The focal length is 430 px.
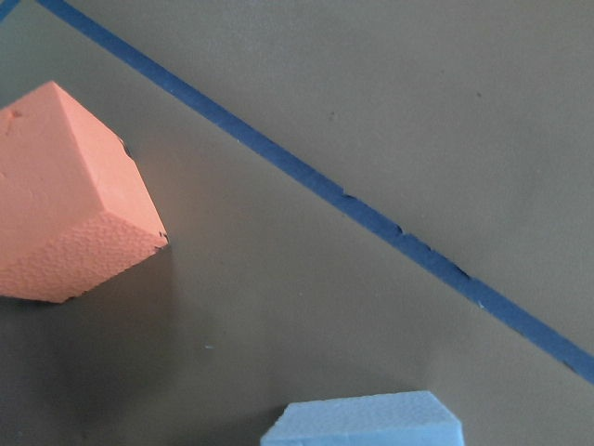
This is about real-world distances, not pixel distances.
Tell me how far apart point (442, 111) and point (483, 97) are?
2.1cm

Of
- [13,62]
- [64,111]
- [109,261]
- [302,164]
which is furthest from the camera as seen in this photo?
[13,62]

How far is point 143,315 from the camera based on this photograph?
8.05 inches

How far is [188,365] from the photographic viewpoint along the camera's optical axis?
0.648 ft

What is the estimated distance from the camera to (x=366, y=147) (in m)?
0.21

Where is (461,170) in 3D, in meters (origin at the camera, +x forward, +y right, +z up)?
(0.202, 0.077, 0.026)

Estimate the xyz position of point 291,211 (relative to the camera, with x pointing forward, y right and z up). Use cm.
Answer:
(20.8, -0.3, 0.7)

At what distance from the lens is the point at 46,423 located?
20.0 centimetres

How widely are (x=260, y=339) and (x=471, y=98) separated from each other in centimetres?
15.3

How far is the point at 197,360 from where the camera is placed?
0.648ft

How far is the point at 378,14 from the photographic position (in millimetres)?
227

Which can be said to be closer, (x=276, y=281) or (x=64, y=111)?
(x=64, y=111)

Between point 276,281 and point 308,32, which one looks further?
point 308,32

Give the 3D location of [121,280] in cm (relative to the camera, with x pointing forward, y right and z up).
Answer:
(20.9, -8.5, -2.6)

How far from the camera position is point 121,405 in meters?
0.20

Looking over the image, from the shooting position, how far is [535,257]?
0.623ft

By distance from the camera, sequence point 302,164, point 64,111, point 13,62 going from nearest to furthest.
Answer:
point 64,111
point 302,164
point 13,62

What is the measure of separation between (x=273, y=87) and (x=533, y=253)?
0.15 meters

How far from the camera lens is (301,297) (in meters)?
0.20

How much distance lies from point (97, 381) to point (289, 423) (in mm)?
102

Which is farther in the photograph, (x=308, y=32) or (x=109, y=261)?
(x=308, y=32)

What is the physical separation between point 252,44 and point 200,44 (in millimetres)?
29

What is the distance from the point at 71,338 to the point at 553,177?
0.24m
